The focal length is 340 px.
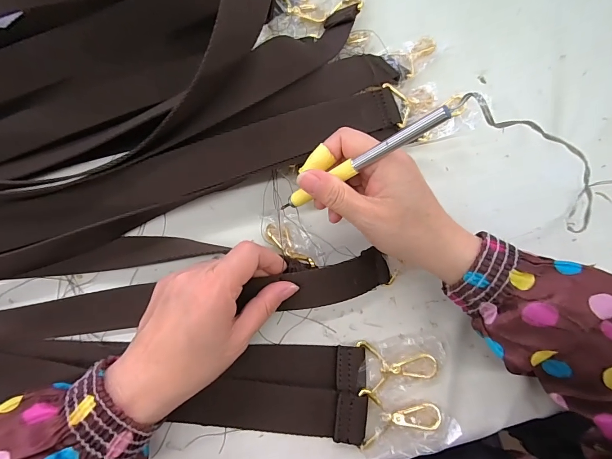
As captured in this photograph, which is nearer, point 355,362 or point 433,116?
point 433,116

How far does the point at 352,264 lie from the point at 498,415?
160 mm

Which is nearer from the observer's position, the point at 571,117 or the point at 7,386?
the point at 7,386

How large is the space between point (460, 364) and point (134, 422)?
232mm

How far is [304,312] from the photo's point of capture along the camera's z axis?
28.1 centimetres

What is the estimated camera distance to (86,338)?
27.2 centimetres

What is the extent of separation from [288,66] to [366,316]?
216mm

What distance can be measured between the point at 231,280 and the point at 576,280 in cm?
21.6

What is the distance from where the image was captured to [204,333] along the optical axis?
20.8 centimetres

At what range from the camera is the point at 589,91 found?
0.344m

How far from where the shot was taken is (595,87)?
1.133 feet

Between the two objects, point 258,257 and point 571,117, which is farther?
point 571,117

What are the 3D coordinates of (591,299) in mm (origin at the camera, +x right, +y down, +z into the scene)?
(166, 41, 190)

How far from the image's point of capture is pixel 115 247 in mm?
298

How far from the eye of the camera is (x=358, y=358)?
0.262 metres

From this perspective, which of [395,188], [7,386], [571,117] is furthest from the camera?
[571,117]

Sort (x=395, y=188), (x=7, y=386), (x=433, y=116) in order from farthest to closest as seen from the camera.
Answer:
(x=7, y=386), (x=395, y=188), (x=433, y=116)

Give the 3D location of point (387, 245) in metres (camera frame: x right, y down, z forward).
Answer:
(0.056, 0.011, 0.229)

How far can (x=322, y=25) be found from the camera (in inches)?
14.13

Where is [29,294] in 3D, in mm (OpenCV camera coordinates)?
(-225, 53, 284)

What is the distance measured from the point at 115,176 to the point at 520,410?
1.188 ft

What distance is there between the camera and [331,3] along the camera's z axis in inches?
14.01

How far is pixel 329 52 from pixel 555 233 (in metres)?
0.264
